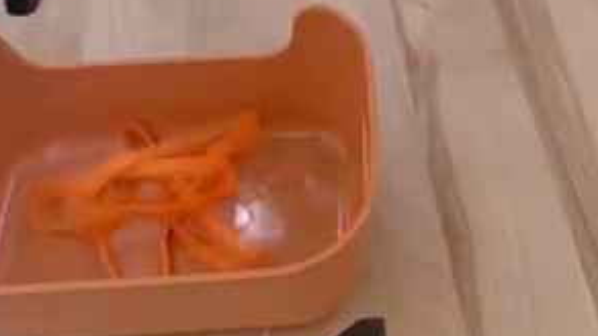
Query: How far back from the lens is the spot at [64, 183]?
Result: About 0.274 meters.
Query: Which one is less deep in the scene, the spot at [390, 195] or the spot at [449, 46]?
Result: The spot at [390, 195].
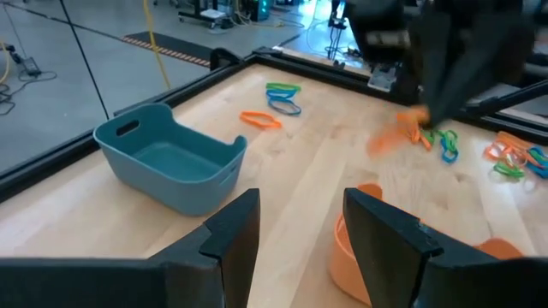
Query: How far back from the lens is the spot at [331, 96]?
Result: About 0.591 meters.
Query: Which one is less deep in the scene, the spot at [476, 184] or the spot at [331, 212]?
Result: The spot at [331, 212].
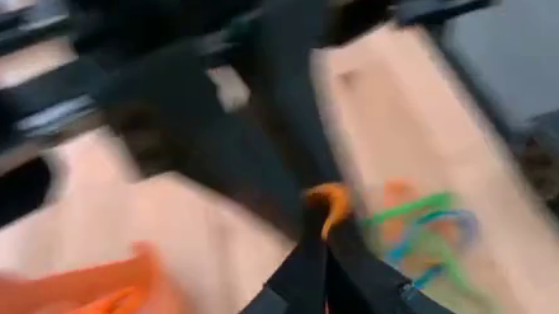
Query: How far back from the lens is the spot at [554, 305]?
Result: About 0.238 meters.
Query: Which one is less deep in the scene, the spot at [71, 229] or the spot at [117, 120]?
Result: The spot at [117, 120].
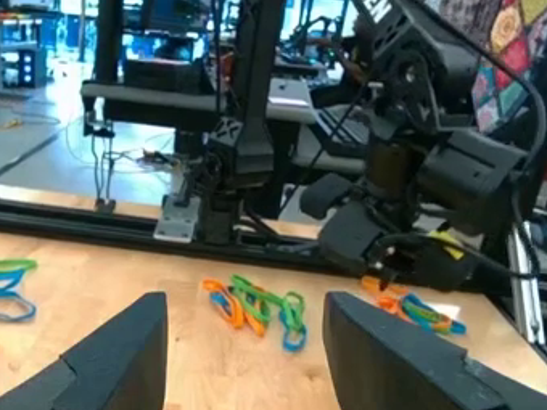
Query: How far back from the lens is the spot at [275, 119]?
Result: About 1.046 meters.
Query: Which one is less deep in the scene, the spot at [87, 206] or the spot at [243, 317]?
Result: The spot at [243, 317].
